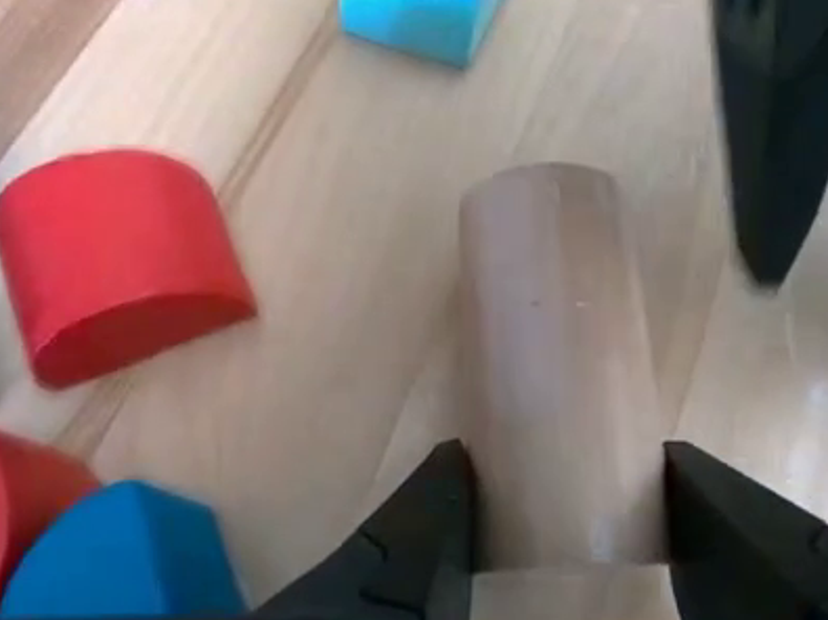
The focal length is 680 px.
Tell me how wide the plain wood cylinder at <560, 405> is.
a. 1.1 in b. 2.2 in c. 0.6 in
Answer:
a.
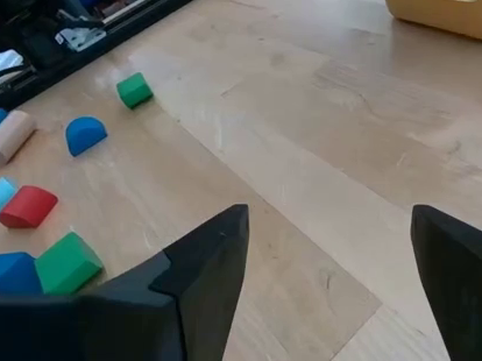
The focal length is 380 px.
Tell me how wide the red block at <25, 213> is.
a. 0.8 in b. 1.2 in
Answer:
b.
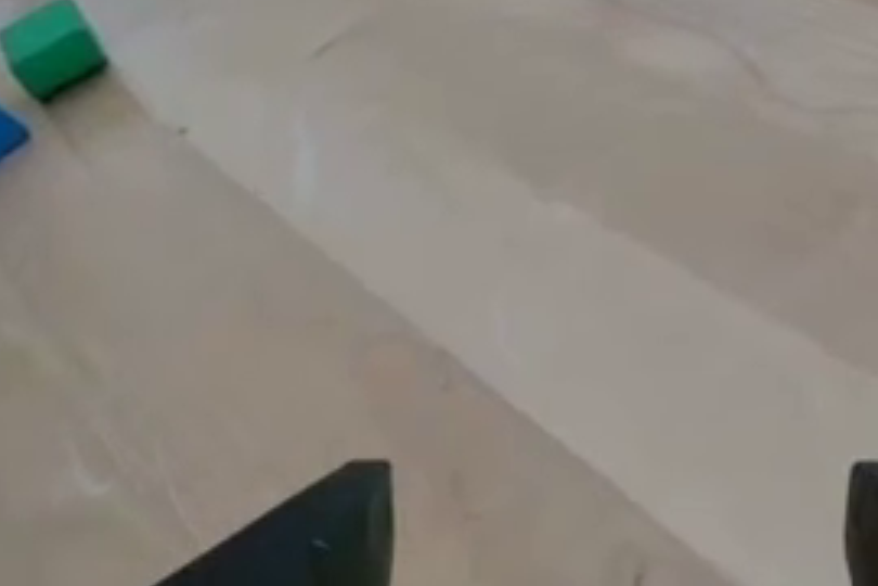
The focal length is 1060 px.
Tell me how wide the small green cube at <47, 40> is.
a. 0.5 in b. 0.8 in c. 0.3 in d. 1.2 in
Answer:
d.
